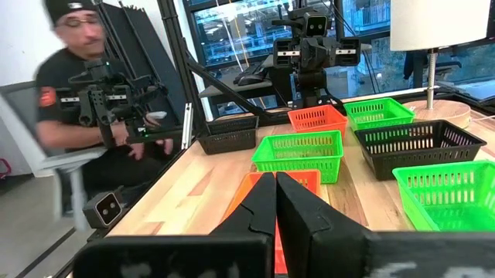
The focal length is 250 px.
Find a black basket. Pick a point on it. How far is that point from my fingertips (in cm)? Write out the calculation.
Where the fingertips would meet: at (277, 181), depth ≈ 10.9 cm
Black basket: at (229, 134), depth ≈ 61.0 cm
Ahead = object depth - fingertip depth = 61.0 - 10.9 = 50.1 cm
Right of the fingertips ≈ -6.8 cm
Down from the fingertips ≈ -2.9 cm
Distance = sqrt(ahead^2 + right^2 + down^2) = sqrt(50.1^2 + (-6.8)^2 + (-2.9)^2) = 50.6 cm
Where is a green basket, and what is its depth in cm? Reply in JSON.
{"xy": [302, 150], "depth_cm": 50.7}
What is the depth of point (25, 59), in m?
2.224
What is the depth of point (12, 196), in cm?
244.6
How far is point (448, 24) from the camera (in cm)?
43.8
